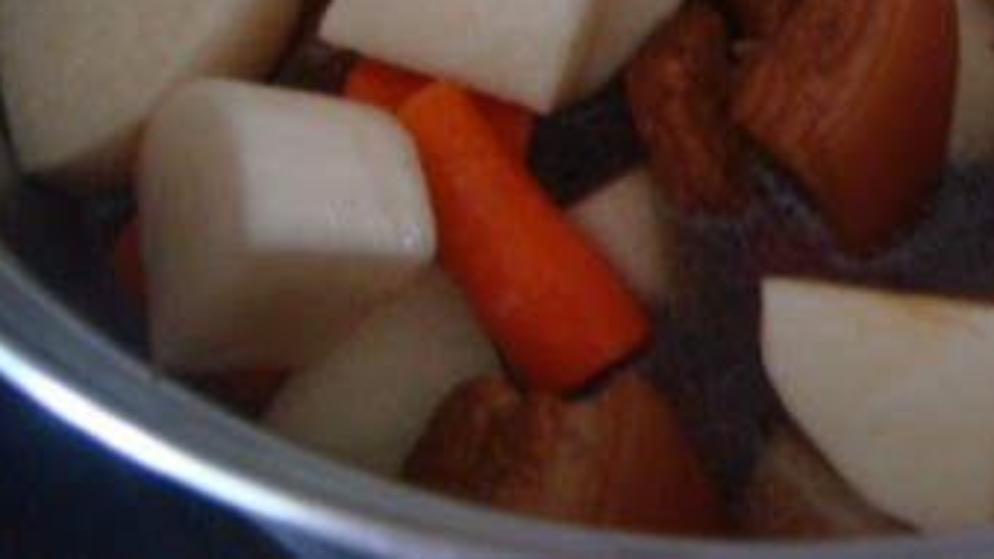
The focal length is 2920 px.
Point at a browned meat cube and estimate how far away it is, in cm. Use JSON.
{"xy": [569, 457], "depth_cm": 36.2}
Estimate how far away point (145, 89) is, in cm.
39.9
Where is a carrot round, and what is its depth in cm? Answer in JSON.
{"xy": [519, 251], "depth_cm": 39.1}
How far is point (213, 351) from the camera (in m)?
0.378
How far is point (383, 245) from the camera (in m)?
0.377
